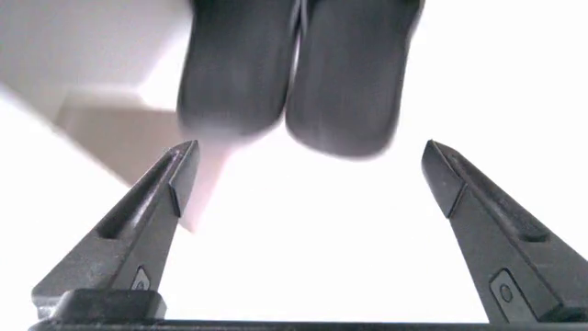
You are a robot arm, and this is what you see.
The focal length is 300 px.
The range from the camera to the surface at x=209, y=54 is 22.8 cm.
